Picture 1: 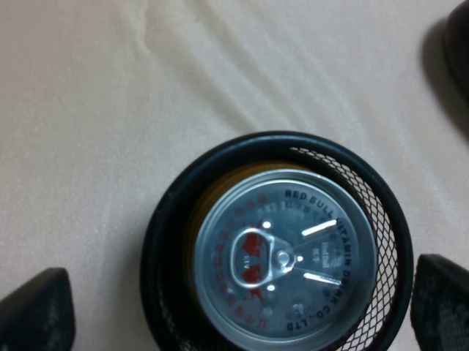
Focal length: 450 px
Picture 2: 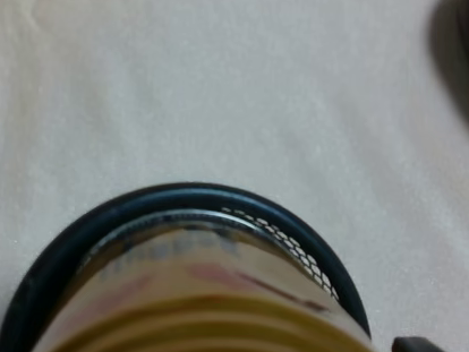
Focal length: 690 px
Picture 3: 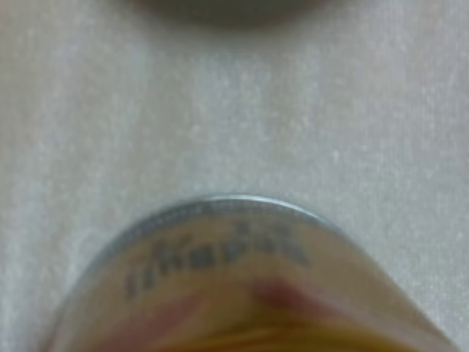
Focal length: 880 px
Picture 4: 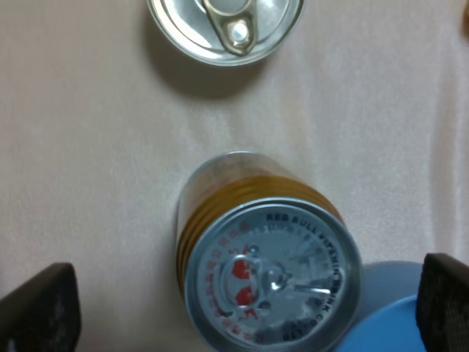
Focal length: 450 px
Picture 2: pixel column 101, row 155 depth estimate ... 9.8 inches
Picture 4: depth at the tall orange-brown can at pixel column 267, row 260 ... 5.9 inches
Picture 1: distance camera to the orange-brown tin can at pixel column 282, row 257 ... 5.6 inches
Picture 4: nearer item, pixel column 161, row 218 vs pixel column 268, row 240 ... pixel column 268, row 240
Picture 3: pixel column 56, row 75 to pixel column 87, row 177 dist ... 0.7 inches
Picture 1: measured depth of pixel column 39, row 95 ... 8.7 inches
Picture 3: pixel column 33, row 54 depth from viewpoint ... 6.0 inches
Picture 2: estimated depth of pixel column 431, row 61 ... 10.9 inches
